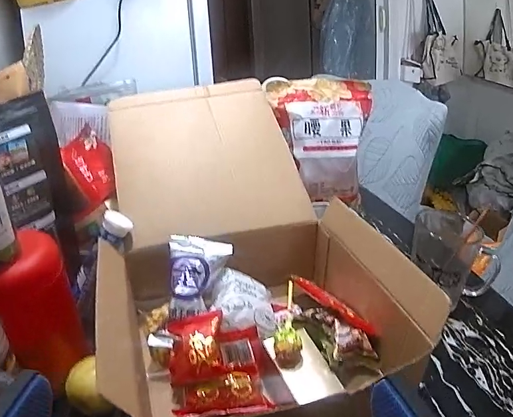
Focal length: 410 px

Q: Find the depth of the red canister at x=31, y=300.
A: Close to 29.5 cm.
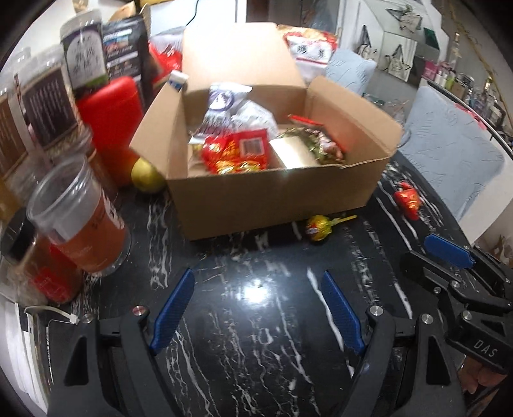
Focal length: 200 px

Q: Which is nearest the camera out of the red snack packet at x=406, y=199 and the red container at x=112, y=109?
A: Closer: the red container
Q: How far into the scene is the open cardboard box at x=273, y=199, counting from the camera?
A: It's roughly 17.7 cm from the lens.
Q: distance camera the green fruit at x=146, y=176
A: Roughly 21.1 cm.
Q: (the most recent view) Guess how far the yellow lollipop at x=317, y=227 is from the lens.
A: It's about 19.4 cm away.
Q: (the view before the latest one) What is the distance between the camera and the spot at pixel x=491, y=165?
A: About 195.8 cm.
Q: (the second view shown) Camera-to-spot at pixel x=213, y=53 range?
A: It's roughly 28.4 cm from the lens.
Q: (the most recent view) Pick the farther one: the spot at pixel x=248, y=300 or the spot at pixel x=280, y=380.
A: The spot at pixel x=248, y=300 is further.
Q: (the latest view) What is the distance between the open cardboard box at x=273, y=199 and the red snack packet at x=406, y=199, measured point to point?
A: roughly 21.2 cm
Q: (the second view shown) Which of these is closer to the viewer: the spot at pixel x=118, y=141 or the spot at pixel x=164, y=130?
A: It's the spot at pixel x=164, y=130.
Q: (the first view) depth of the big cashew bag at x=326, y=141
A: It's 61.6 cm away.
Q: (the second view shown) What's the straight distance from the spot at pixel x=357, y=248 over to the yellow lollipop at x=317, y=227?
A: approx 6.2 cm
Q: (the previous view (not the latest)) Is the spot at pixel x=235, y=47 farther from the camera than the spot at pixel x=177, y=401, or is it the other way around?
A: The spot at pixel x=235, y=47 is further away.
